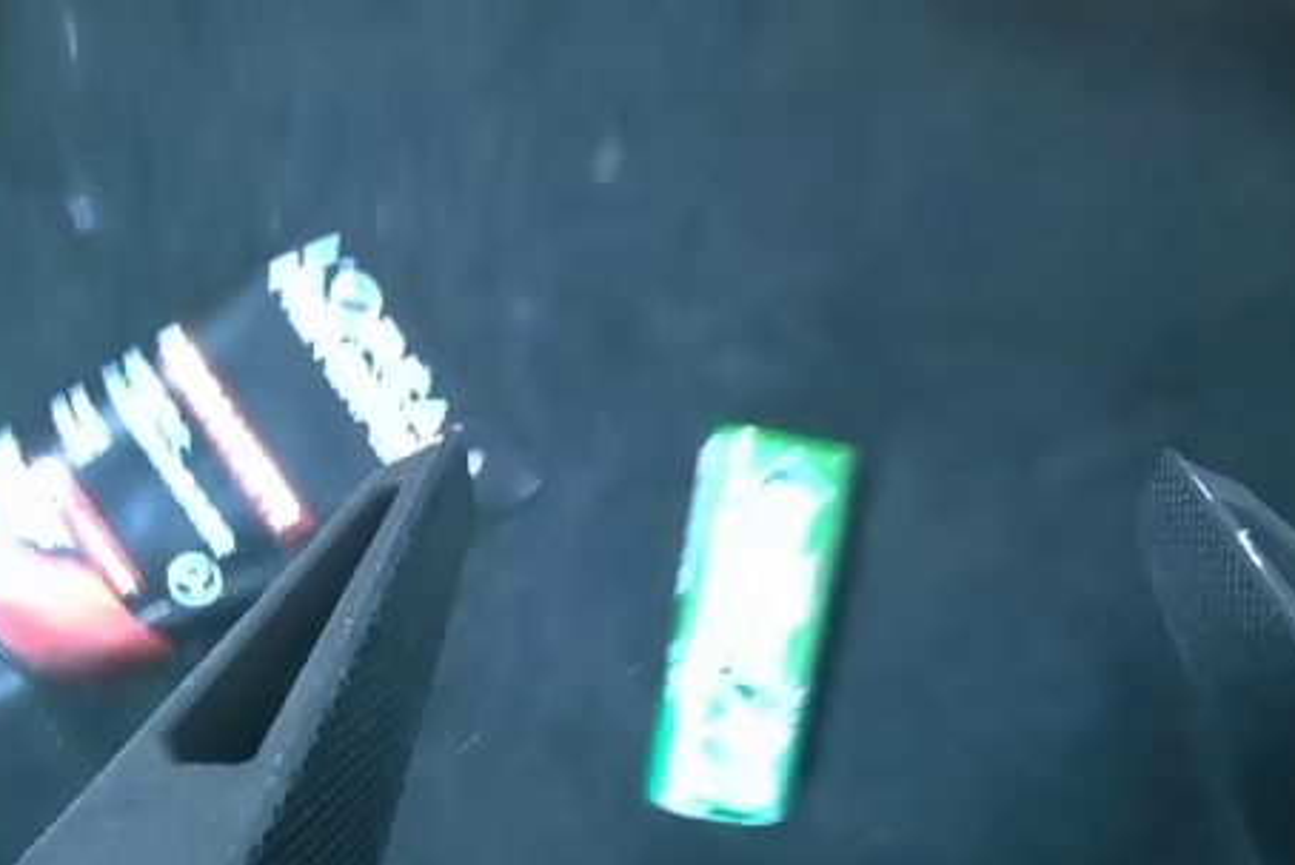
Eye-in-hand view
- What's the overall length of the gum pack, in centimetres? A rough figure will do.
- about 8 centimeters
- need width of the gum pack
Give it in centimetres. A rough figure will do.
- about 3 centimeters
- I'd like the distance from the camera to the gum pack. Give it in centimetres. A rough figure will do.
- about 19 centimeters
